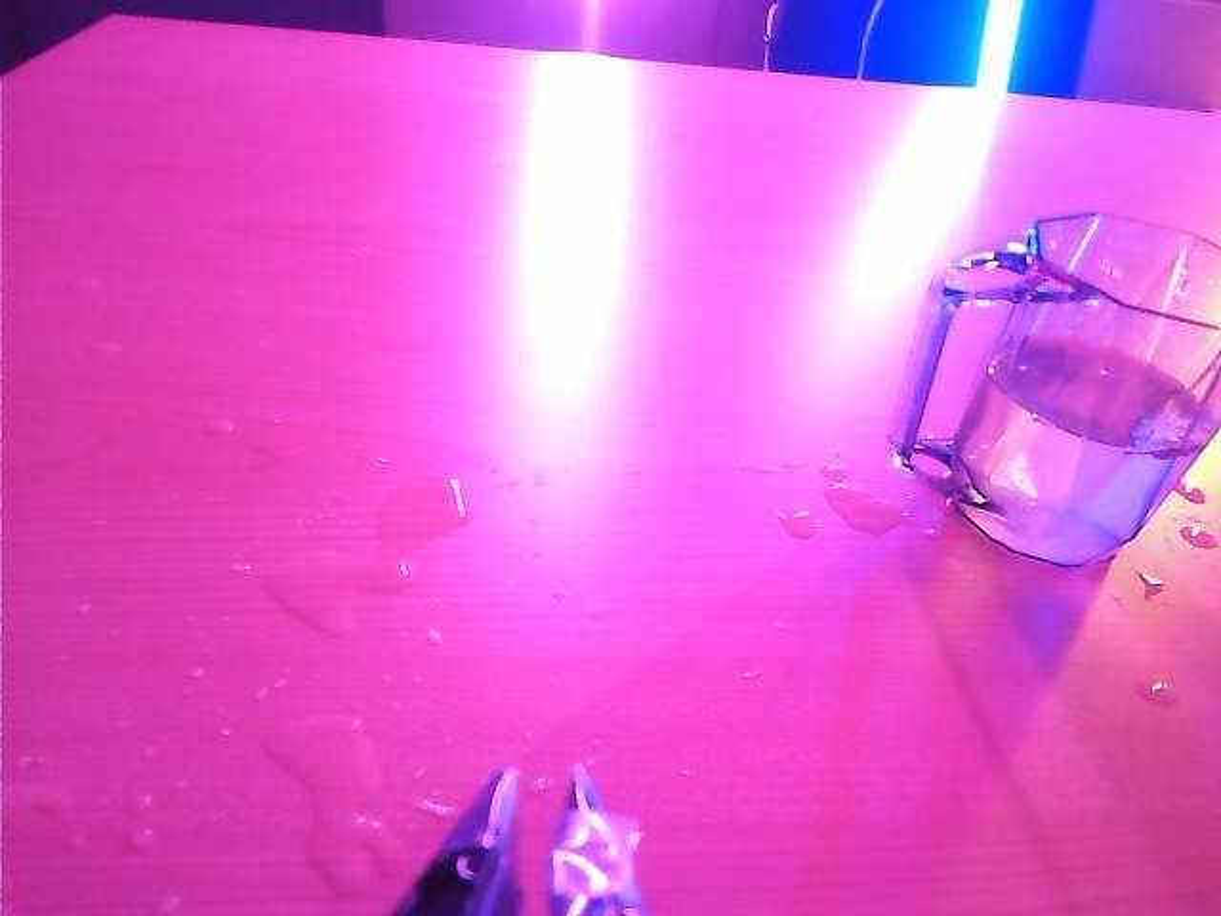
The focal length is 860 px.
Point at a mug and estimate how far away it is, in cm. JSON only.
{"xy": [1061, 399], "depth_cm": 27.1}
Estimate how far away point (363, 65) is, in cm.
72.0
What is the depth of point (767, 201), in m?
0.57
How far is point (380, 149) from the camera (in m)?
0.57
